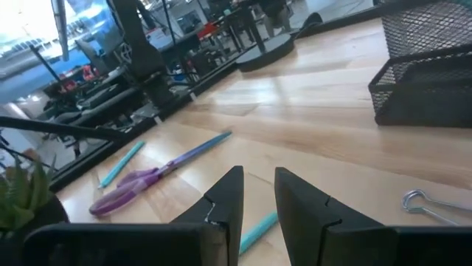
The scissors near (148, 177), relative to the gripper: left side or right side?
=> left
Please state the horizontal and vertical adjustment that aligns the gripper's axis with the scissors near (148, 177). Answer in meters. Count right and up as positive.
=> [-0.126, -0.106]
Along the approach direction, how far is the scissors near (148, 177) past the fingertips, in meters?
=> 0.175
